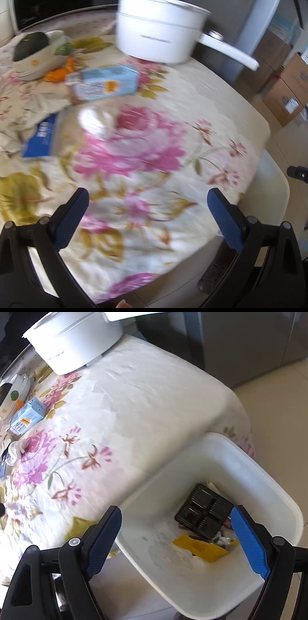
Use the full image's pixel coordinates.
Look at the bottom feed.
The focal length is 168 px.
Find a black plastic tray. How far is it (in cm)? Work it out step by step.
Position in the image: (203, 514)
Edge pixels: (192, 531), (216, 492)
Size in pixels = sqrt((216 - 192)^2 + (531 - 492)^2) = 46 px
Actual size ≈ 11.2 cm
Distance from the camera = focal length * actual size / size in pixels = 168 * 11.2 / 46 = 40.9 cm
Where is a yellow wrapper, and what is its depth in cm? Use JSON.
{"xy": [200, 548], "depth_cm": 38.1}
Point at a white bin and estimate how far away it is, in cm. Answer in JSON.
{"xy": [271, 489], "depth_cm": 20.6}
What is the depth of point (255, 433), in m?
0.50
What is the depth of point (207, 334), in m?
0.29
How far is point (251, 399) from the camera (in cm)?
53.9
